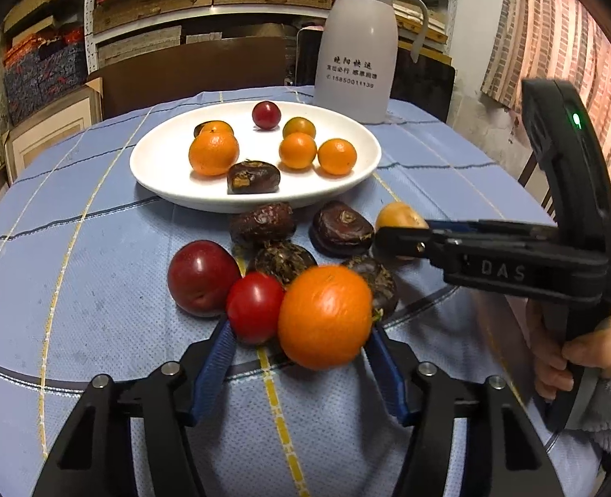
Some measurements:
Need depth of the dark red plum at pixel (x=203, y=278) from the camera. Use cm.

11.3 centimeters

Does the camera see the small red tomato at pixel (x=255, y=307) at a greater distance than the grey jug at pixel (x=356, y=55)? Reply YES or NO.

NO

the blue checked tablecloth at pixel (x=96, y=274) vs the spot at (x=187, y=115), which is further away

the spot at (x=187, y=115)

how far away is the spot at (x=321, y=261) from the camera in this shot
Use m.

0.170 meters

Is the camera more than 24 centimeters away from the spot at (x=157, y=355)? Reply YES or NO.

NO

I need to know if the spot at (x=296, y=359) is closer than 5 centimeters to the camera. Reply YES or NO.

NO

